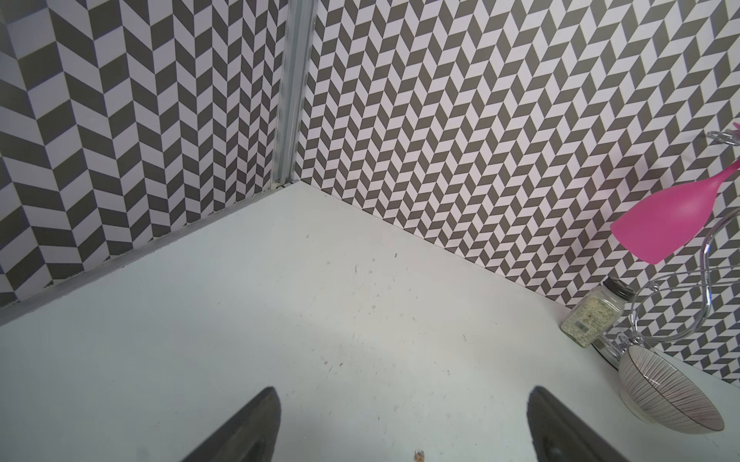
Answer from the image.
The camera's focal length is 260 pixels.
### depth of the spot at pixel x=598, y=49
I'd say 38.8 cm.

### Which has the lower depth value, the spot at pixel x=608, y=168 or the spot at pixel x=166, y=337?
The spot at pixel x=166, y=337 is closest.

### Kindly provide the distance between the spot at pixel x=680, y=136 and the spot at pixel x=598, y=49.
I get 19.2 cm.

